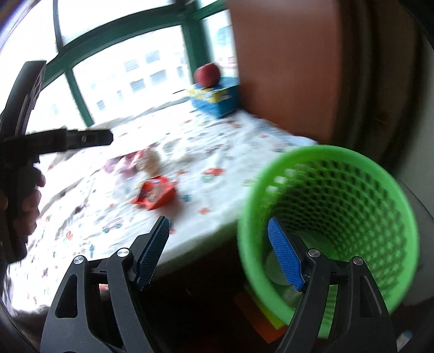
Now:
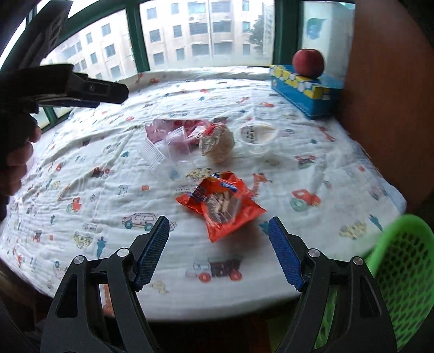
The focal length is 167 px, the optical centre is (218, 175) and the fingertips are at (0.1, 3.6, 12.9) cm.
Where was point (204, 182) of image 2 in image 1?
[143, 186]
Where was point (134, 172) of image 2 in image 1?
[103, 199]
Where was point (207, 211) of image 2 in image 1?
[146, 200]
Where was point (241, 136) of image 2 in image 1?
[163, 151]
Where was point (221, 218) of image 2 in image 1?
[153, 200]
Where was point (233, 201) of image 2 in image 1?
[158, 189]
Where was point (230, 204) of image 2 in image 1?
[158, 192]
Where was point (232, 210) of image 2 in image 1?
[158, 194]
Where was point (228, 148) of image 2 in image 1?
[156, 161]
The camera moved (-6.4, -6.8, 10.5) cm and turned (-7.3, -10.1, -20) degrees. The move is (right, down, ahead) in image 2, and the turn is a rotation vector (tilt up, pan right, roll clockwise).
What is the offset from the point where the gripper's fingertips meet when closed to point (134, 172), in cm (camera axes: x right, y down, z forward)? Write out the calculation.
Same point in image 1: (103, 199)
Lens distortion: too large to triangulate
Depth ~ 25.9 cm
Right of the camera ~ -14.3 cm
Down from the camera ~ -0.5 cm
Offset = (right, down, depth) - fingertips = (-14.3, -0.5, 25.9) - (0.1, 3.6, 12.9) = (-14.4, -4.1, 13.0) cm
Is that point where the fingertips would close? no
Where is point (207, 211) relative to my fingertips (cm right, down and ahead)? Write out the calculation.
Same point in image 1: (146, 200)
Lens distortion: small
Without the rotation = (146, 200) rotated by (7.3, 10.1, 20) degrees = (178, 159)
Shift in y = 159 - 211 = -52 px
Pixels from centre = 159 - 175 = -16 px
Depth = (focal length * move down - pixels from centre * move ahead) / shift = (167 * (-6.8) - (-16) * 10.5) / (-52) = (-1135.6 - (-168)) / (-52) = -967.6 / (-52) = 18.6 cm
Right of the camera = (x - centre x) * depth / focal length = (207 - 218) * 18.6 / 167 = -1.2 cm
Down from the camera = (y - centre y) * depth / focal length = (211 - 175) * 18.6 / 167 = 4.0 cm
Offset = (right, down, depth) - fingertips = (-1.2, 4.0, 18.6) - (0.1, 3.6, 12.9) = (-1.3, 0.4, 5.7) cm
Is that point where the fingertips would close? no
